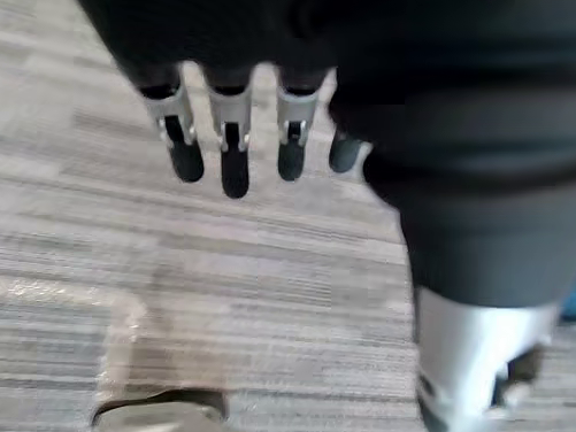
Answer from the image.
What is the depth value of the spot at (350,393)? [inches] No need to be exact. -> 22
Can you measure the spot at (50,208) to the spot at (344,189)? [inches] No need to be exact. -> 20
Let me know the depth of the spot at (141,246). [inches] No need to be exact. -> 21
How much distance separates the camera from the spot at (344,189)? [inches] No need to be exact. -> 28
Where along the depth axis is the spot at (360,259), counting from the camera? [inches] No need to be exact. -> 26
